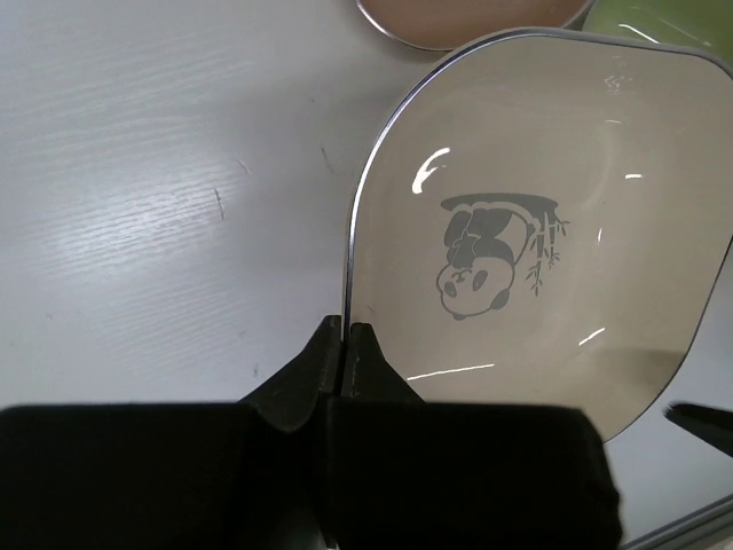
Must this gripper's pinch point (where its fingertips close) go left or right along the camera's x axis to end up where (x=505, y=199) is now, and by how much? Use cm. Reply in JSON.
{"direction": "right", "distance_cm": 5.4}

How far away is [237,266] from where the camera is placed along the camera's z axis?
256mm

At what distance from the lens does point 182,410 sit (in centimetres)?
3.4

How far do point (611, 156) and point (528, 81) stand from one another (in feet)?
0.149

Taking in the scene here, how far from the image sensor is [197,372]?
0.266m

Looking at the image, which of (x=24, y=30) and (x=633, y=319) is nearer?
(x=633, y=319)

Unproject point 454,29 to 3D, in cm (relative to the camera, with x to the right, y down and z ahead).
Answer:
(4.9, -14.0, 25.0)

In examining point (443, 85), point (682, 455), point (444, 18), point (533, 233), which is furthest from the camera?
point (682, 455)

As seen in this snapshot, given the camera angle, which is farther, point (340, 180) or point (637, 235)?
point (340, 180)

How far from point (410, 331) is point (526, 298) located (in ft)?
0.158

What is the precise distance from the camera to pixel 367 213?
0.147 m

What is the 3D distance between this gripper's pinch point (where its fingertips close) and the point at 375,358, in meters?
0.044

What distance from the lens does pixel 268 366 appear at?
275 millimetres

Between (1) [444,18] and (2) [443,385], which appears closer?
(2) [443,385]

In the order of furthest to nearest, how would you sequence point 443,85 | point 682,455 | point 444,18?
point 682,455
point 444,18
point 443,85

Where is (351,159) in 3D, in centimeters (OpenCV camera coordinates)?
(-0.9, -6.8, 25.7)

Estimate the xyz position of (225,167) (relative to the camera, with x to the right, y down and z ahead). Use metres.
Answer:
(-0.076, -0.060, 0.242)

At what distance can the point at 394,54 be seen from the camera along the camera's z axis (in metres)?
0.249

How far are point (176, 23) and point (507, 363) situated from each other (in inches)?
8.90

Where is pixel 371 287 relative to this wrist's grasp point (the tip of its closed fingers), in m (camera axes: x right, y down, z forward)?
(0.008, -0.014, 0.007)

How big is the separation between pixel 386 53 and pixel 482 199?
0.139 m

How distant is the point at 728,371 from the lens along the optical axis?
0.367m

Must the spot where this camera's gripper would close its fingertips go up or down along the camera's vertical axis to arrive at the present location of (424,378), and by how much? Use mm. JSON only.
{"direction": "down", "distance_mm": 22}

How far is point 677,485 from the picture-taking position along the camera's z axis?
38.5 centimetres

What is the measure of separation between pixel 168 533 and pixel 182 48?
251mm

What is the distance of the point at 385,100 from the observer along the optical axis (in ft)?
0.832

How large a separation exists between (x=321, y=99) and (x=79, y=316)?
17.8 centimetres
